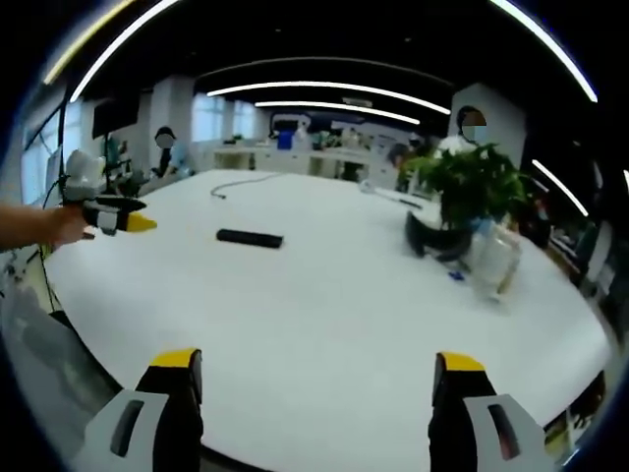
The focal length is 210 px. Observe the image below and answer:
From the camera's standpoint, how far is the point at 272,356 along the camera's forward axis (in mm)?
212

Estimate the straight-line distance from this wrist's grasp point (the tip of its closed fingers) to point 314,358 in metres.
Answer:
0.111

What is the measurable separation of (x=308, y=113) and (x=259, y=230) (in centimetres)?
488.7

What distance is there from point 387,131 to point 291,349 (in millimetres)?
4930

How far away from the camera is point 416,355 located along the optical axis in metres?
0.223

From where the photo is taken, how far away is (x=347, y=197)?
80.0cm

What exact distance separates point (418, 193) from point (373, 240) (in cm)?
232.9

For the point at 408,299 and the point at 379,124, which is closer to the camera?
the point at 408,299

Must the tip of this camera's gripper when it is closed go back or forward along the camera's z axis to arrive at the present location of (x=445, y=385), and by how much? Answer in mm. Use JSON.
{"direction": "back", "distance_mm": 66}

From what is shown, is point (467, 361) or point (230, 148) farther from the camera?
point (230, 148)

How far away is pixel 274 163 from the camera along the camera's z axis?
2585 millimetres

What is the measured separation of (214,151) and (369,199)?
284.2cm

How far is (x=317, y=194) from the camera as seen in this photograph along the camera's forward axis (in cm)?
78.9

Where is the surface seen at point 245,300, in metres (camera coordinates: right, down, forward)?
(-0.103, 0.069, 0.282)

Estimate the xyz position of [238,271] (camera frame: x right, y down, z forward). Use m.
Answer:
(-0.134, 0.033, 0.336)

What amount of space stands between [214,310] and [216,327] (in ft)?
0.105

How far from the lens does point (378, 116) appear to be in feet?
12.618

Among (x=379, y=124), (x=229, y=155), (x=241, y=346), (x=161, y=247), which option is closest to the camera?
(x=241, y=346)

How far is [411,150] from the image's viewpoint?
103.68 inches

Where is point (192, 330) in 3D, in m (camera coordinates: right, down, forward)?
(-0.160, 0.101, 0.219)

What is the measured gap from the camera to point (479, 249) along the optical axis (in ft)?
1.196

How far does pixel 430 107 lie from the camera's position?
3.184 metres

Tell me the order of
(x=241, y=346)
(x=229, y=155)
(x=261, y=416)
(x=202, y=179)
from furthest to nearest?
(x=229, y=155)
(x=202, y=179)
(x=241, y=346)
(x=261, y=416)

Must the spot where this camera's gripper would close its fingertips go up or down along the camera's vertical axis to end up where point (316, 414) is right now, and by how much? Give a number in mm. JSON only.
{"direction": "down", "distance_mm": 102}

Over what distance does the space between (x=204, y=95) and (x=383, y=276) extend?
16.473 ft

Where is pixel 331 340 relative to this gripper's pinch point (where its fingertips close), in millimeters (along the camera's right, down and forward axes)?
(7, 53, 113)

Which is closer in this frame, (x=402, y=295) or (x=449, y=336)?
(x=449, y=336)
